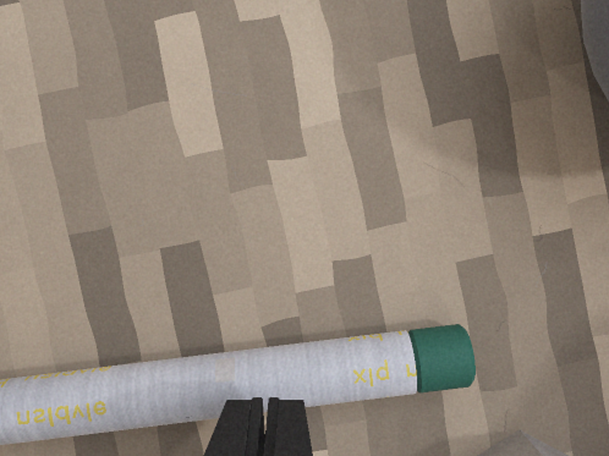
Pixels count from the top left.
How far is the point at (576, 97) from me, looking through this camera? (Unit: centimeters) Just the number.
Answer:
14.2
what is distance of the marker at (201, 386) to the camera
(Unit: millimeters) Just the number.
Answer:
132
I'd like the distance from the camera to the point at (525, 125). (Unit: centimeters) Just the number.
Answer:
14.2
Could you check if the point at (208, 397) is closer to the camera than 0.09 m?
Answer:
no
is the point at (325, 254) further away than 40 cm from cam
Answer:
no
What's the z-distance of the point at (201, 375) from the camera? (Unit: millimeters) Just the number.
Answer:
133
